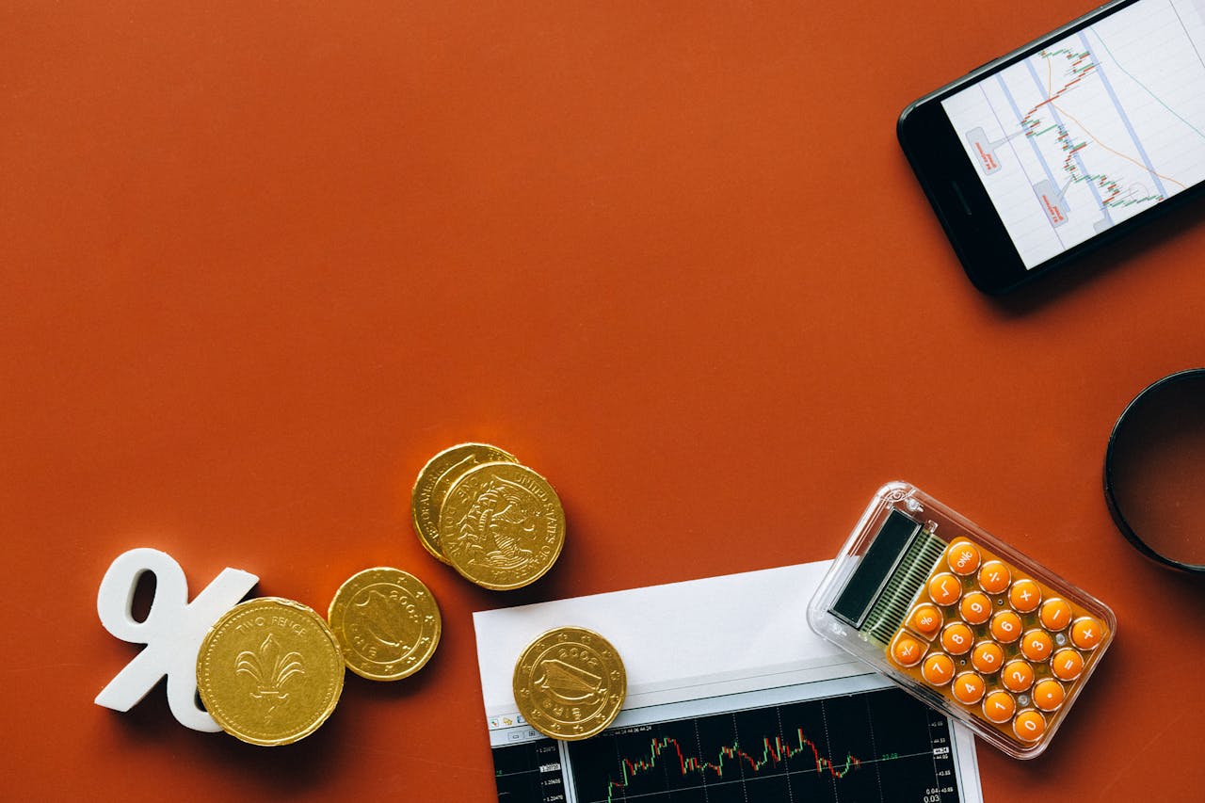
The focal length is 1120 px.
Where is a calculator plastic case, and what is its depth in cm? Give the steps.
Pixel: (947, 618)
Opposite edges: (843, 548), (1077, 692)
Apparent size = √((1077 − 843)² + (692 − 548)²) = 275 px
Actual size ≈ 9.3 cm
Distance from the camera = focal length × actual size ÷ apparent size = 1120 × 9.3 ÷ 275 = 37.9 cm
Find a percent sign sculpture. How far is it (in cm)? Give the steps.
Pixel: (164, 630)
Opposite edges: (168, 554), (176, 718)
Apparent size = √((176 − 168)² + (718 − 554)²) = 164 px
Actual size ≈ 5.6 cm
Distance from the camera = focal length × actual size ÷ apparent size = 1120 × 5.6 ÷ 164 = 38.2 cm
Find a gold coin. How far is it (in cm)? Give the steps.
Pixel: (270, 670)
Opposite edges: (267, 597), (271, 746)
Apparent size = √((271 − 267)² + (746 − 597)²) = 149 px
Actual size ≈ 5.0 cm
Distance from the camera = focal length × actual size ÷ apparent size = 1120 × 5.0 ÷ 149 = 37.6 cm
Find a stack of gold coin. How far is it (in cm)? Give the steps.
Pixel: (489, 516)
Opposite edges: (423, 469), (554, 562)
Apparent size = √((554 − 423)² + (562 − 469)²) = 161 px
Actual size ≈ 5.4 cm
Distance from the camera = focal length × actual size ÷ apparent size = 1120 × 5.4 ÷ 161 = 37.6 cm
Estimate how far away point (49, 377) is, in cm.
38.6
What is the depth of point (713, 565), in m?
0.387
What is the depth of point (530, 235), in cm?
38.4
